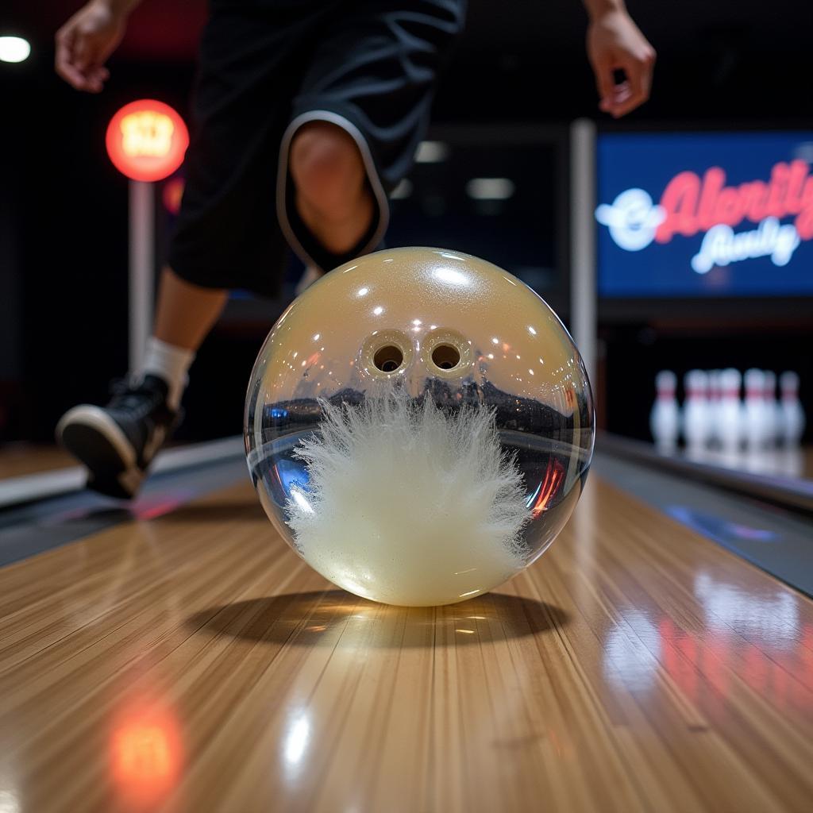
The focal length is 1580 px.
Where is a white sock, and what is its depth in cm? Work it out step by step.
Pixel: (168, 367)
Edges: (154, 336), (179, 402)
Size in the image = √((179 − 154)² + (402 − 336)²) = 71 px
True size ≈ 13.8 cm
Depth = focal length × true size ÷ size in the image = 1580 × 13.8 ÷ 71 = 307.1 cm
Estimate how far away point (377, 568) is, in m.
1.862
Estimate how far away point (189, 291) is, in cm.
302.7
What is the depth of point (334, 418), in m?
1.825
